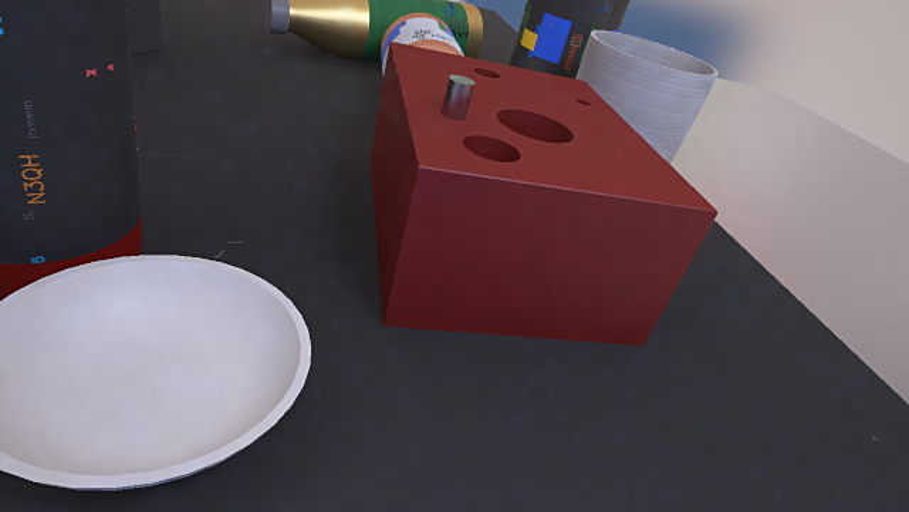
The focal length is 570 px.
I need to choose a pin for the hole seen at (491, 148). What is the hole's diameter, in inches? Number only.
0.9
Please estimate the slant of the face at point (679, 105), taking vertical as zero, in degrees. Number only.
2
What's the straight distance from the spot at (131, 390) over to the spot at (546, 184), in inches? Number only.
5.6
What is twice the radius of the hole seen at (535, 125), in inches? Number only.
1.3
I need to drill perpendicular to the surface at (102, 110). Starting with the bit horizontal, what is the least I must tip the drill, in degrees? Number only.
0
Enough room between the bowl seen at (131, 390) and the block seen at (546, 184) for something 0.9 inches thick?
Yes
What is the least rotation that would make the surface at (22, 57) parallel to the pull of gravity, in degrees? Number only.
0
